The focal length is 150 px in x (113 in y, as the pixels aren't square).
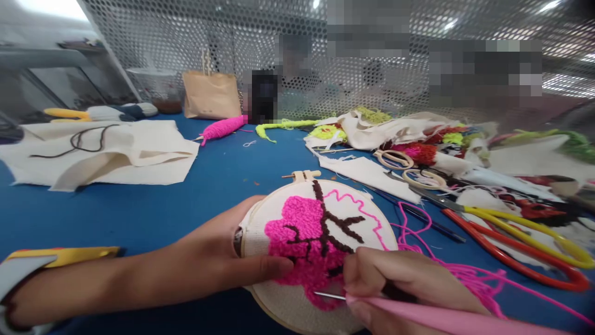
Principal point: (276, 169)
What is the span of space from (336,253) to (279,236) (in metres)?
0.060

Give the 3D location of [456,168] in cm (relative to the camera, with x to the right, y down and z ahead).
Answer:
(36.3, -0.3, 29.7)

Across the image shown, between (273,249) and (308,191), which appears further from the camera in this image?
(308,191)

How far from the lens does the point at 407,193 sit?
259 millimetres

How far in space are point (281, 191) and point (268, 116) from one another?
360mm

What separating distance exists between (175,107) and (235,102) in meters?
0.173

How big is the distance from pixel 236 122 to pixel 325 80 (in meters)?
2.210

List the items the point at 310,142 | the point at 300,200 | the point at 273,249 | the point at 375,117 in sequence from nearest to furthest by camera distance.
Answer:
the point at 273,249, the point at 300,200, the point at 310,142, the point at 375,117

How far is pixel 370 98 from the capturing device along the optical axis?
7.782 ft

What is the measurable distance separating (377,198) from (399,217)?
0.043 metres

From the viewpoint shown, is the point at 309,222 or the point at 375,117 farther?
the point at 375,117

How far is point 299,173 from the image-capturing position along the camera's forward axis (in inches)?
6.47

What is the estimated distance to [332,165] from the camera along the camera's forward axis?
0.993 ft

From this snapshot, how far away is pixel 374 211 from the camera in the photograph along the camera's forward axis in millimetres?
166

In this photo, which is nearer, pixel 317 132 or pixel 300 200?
pixel 300 200

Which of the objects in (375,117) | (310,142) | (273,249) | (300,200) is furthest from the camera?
(375,117)

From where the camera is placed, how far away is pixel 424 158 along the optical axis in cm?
31.6

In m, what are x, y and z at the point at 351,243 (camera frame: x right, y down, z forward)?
(0.073, 0.095, 0.144)

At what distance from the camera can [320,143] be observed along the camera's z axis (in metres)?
0.367

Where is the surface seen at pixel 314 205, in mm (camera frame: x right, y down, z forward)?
(39, 48, 149)

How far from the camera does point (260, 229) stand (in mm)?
128

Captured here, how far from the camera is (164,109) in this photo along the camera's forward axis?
1.324ft

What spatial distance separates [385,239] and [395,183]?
176mm
